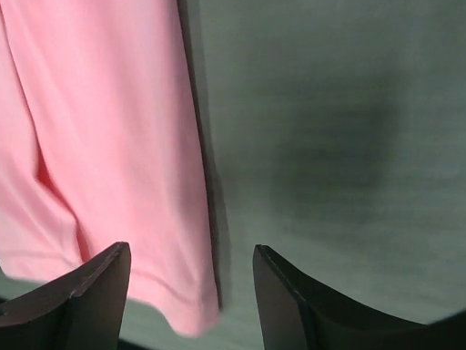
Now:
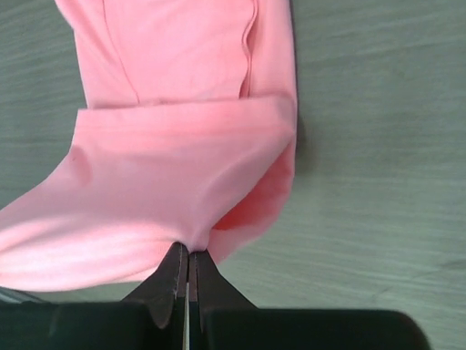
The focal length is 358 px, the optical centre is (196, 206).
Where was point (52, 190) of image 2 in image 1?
out of view
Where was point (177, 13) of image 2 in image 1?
out of view
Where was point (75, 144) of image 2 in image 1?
out of view
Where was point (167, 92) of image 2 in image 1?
out of view
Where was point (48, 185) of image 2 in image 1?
out of view
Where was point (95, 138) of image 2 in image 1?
out of view
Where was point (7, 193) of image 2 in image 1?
out of view
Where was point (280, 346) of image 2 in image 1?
on the gripper
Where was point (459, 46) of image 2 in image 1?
out of view
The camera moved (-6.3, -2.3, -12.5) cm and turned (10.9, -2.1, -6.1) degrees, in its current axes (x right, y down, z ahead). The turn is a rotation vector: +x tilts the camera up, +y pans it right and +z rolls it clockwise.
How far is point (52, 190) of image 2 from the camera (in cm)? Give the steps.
In image 1: out of view, so can't triangulate
Estimated depth: about 31.4 cm
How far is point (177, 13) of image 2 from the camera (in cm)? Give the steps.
In image 1: out of view, so can't triangulate
Estimated depth: about 28.4 cm
